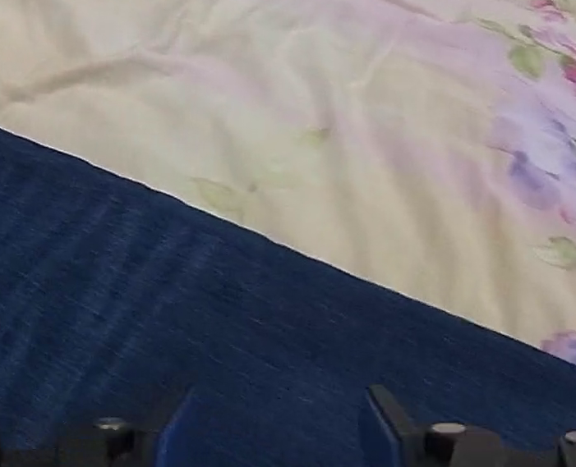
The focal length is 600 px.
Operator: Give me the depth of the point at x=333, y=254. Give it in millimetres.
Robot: 260 millimetres
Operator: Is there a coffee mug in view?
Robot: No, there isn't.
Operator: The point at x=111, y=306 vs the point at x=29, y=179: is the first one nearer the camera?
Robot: yep
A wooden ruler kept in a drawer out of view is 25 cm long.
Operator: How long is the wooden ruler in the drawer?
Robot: 25 cm
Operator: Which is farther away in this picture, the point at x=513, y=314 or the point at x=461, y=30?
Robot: the point at x=461, y=30
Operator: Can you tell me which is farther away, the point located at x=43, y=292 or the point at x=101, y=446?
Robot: the point located at x=43, y=292
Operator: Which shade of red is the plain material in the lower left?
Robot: It's dark blue, not red.
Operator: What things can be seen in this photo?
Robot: A dark blue piece of fabric, a pale floral cloth, and parts of a gripper at the bottom edge.
